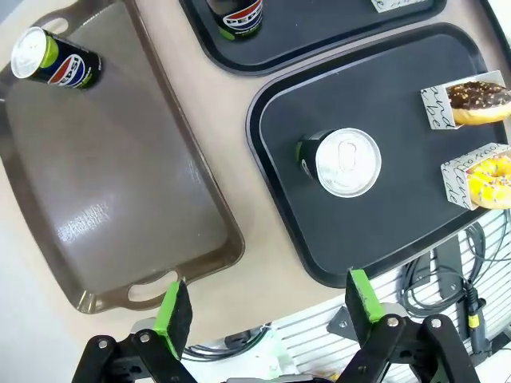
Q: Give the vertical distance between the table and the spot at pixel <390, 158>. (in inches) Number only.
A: 0.0
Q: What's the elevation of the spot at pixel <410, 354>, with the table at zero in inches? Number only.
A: 10.1
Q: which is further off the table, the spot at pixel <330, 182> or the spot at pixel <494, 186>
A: spot at pixel <330, 182>
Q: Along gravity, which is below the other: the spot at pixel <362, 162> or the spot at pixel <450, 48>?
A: spot at pixel <450, 48>
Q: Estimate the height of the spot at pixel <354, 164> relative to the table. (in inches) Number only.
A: 4.8
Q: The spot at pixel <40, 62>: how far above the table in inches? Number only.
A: 4.8
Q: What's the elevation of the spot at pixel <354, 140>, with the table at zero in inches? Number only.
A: 4.8
